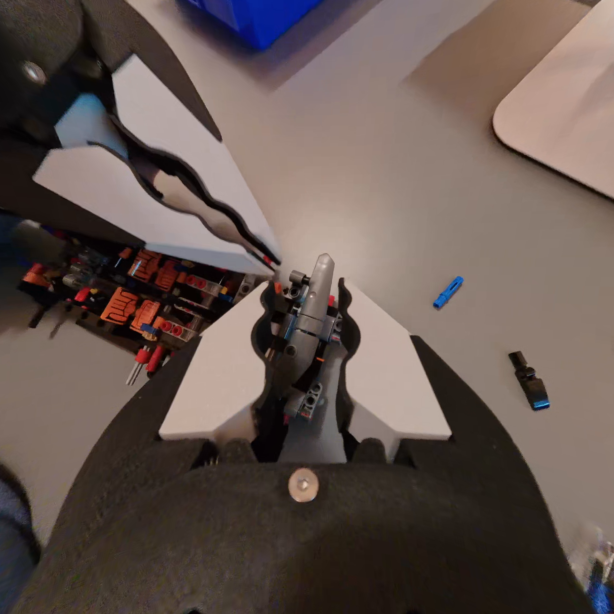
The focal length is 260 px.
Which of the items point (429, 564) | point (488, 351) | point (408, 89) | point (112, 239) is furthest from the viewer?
point (408, 89)

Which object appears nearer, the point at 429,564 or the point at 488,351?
the point at 429,564

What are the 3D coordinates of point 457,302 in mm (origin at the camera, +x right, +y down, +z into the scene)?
(97, -3, 165)

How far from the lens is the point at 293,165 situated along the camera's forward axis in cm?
21.6

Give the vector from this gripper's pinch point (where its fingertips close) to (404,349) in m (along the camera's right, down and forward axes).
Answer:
(0.032, 0.029, -0.065)

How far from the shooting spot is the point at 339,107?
222 mm

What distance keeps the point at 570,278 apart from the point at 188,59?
0.395 metres

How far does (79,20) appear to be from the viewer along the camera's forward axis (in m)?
0.091

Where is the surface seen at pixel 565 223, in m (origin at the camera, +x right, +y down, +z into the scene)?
(0.166, -0.054, 0.166)

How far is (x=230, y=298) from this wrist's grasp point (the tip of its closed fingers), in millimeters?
51

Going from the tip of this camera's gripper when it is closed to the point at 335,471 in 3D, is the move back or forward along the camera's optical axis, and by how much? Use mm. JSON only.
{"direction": "back", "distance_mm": 101}

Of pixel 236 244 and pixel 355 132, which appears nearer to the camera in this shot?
pixel 236 244

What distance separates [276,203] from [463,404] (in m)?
0.190

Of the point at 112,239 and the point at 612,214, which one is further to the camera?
the point at 612,214

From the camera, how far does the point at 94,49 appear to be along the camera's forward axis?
0.319 feet

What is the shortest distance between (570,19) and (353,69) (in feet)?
0.553

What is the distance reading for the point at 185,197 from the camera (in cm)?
22.7

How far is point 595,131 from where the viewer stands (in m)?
0.173

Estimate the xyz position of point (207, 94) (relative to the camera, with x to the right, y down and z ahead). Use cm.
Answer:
(-9.9, -21.1, 25.6)

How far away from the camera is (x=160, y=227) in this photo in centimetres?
11.5

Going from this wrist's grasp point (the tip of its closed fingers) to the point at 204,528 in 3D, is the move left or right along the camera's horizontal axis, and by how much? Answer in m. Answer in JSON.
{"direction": "left", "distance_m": 0.018}

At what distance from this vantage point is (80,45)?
0.094 metres

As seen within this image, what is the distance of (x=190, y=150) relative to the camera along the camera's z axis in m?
0.115

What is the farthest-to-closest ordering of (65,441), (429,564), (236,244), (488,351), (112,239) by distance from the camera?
(65,441)
(488,351)
(236,244)
(112,239)
(429,564)

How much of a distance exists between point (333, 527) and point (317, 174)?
0.723ft

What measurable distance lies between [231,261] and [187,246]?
0.022 metres
